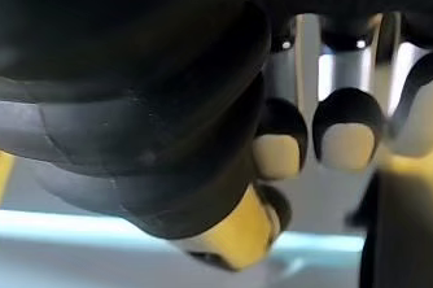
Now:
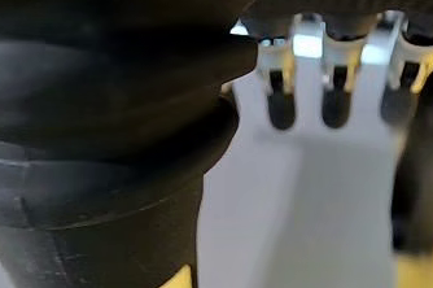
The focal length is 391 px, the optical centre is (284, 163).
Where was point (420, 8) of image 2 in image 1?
on the gripper
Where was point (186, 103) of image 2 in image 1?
on the gripper
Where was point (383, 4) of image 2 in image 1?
on the gripper
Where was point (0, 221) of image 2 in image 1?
on the gripper
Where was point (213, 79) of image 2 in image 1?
on the gripper
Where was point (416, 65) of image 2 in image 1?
on the gripper
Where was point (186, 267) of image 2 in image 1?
on the gripper
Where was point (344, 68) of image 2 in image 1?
on the gripper
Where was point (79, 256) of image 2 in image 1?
on the gripper
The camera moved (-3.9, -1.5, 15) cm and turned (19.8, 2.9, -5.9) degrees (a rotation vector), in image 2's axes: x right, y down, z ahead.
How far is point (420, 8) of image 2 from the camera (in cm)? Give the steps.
In image 1: it moves with the camera, so can't triangulate
Depth ≈ 9.3 cm
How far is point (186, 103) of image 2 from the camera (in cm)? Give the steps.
In image 1: it moves with the camera, so can't triangulate
Depth ≈ 6.0 cm
